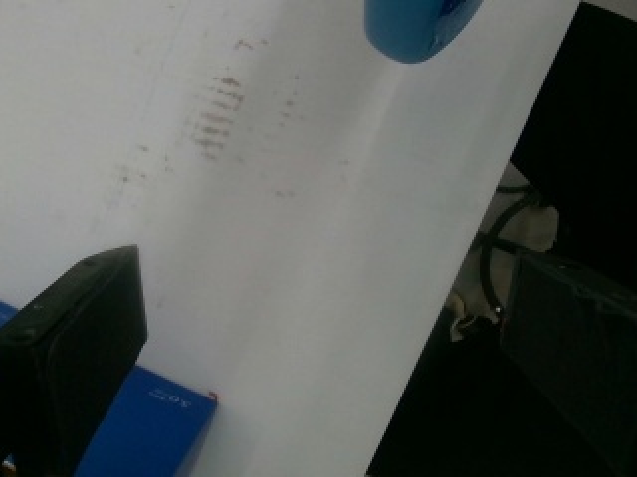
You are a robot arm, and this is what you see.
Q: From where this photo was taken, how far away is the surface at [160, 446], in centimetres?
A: 27.8
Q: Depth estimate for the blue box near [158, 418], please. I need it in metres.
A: 0.305
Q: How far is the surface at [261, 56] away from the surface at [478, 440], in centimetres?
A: 45.0
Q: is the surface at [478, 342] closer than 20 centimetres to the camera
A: No
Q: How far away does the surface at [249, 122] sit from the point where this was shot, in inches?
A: 14.4
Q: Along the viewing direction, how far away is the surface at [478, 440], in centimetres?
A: 48.3
